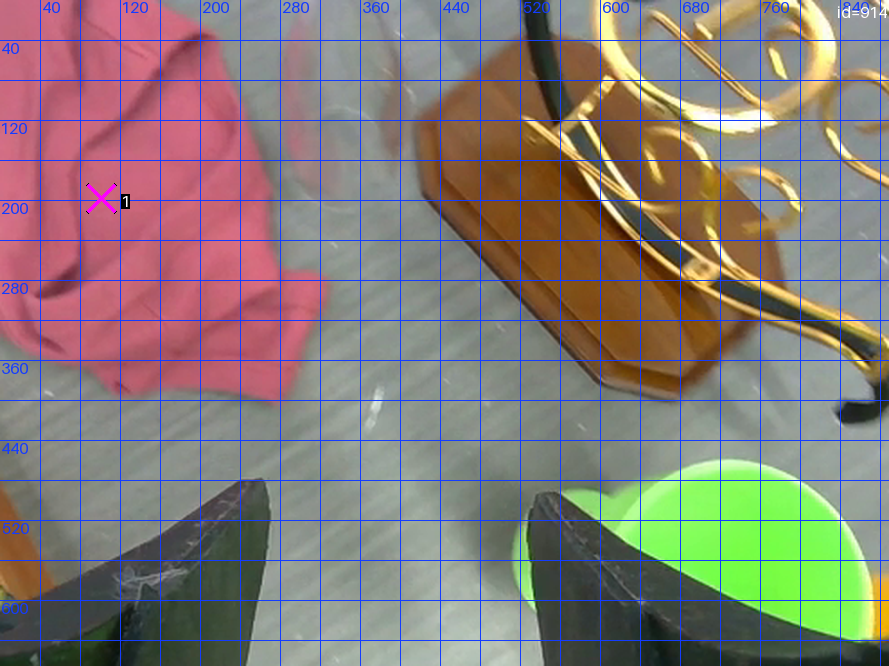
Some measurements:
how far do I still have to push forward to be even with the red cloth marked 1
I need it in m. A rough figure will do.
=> 0.24
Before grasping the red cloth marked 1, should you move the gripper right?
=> No
